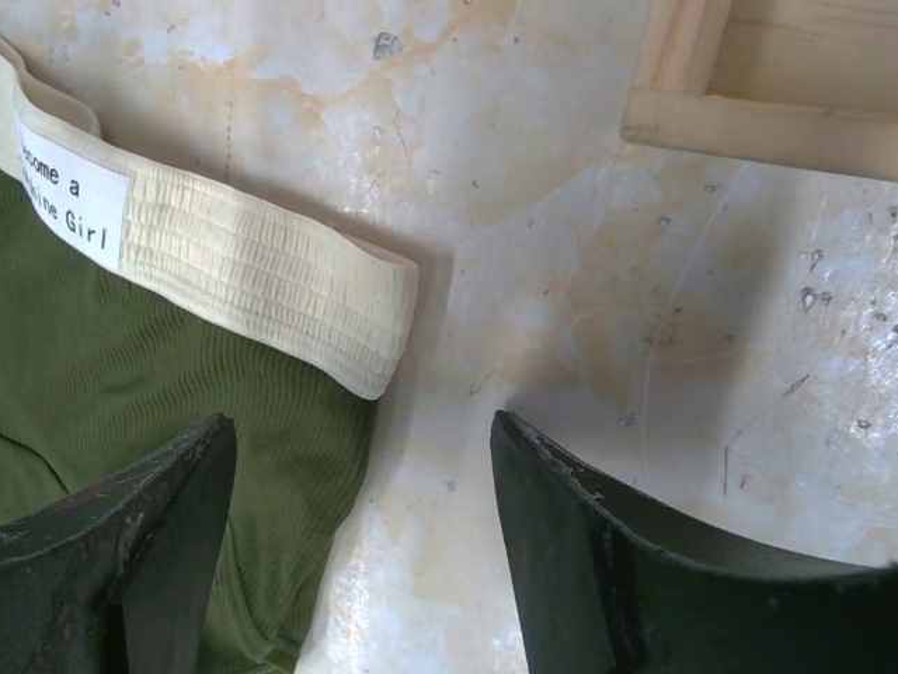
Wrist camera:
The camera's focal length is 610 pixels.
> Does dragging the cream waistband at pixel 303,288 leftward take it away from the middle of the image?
yes
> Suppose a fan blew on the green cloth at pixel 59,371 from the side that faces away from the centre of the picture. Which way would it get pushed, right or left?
right
